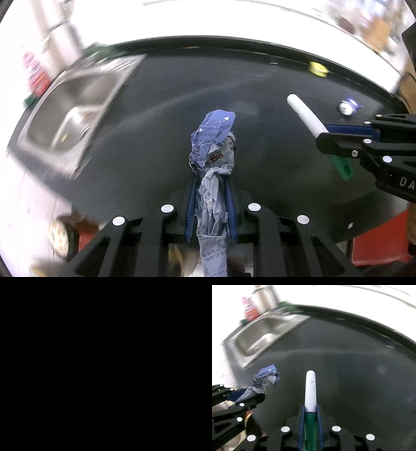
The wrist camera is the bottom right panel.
[request] distance from camera to the green-and-white marker at pixel column 310, row 393? Use cm.
[reply] 12.4 cm
[request] Checking: how far is the surface at column 259, row 398 from my camera right now? Use cm.
[reply] 16.1 cm
[request] Compare the depth of the surface at column 250, row 332 and the surface at column 234, row 356. Which is farther?
[reply] The surface at column 250, row 332
[request] Tell me how far into the scene the surface at column 370, row 318 sits, measured from the camera. Use cm.
[reply] 37.3 cm
